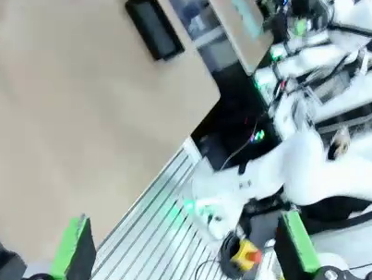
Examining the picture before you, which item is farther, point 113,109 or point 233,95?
point 233,95

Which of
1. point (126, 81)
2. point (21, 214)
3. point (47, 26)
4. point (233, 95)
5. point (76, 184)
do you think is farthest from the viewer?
point (233, 95)

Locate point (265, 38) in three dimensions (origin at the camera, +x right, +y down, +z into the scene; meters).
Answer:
(0.617, -0.785, 2.466)

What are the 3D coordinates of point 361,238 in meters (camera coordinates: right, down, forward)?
(1.815, 1.038, 3.045)

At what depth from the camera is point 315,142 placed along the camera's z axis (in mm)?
844

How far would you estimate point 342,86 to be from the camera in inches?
128.91

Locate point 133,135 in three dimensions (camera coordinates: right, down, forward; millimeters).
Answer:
(-104, -9, 655)

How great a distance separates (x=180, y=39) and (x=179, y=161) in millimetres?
362

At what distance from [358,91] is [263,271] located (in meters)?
2.893

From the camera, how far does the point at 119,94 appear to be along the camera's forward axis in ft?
2.155

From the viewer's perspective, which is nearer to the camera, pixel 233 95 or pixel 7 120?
pixel 7 120

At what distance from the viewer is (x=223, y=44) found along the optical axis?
6.867 ft

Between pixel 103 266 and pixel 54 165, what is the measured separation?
0.988ft

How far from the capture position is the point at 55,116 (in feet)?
1.659

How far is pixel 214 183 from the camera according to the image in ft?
3.148

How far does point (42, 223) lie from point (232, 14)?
1877 mm

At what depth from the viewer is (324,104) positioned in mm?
3179

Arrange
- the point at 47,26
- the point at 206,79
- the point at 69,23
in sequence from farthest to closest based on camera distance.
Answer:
the point at 206,79 > the point at 69,23 > the point at 47,26

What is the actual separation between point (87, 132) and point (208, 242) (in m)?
0.579

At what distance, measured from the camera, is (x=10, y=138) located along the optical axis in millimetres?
424

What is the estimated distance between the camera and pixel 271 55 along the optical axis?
246.3cm

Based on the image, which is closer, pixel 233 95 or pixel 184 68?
pixel 184 68

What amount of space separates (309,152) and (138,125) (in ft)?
1.400
